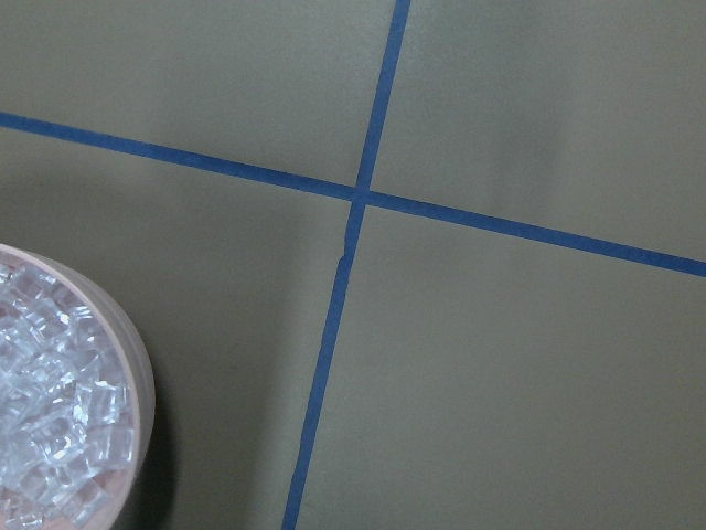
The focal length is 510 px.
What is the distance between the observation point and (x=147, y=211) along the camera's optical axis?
14.26 inches

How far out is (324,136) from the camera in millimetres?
358

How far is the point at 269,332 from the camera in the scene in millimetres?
364

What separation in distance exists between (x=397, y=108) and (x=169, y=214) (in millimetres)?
178

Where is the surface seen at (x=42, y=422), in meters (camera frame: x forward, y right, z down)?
(0.308, -0.189, 0.096)

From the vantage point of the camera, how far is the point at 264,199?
1.184 feet

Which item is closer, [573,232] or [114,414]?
[114,414]

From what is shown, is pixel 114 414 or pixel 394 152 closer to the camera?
pixel 114 414

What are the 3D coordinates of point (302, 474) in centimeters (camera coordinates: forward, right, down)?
(36.8, -3.7, 15.2)

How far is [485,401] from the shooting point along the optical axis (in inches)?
14.34

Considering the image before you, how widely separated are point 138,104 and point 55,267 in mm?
141

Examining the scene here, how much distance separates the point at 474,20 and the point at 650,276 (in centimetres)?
21.7

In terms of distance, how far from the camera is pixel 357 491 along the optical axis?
0.368 metres

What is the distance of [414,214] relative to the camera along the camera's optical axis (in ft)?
1.180

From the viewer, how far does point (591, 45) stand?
1.159 feet

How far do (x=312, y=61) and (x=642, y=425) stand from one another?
34.8 cm

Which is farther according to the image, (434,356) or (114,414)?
(434,356)

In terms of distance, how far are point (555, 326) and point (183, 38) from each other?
33.1cm

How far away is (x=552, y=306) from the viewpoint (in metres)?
0.361

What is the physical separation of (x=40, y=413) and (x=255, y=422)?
135 mm

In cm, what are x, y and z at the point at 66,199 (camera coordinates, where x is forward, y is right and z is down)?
(36.3, -20.5, -4.6)
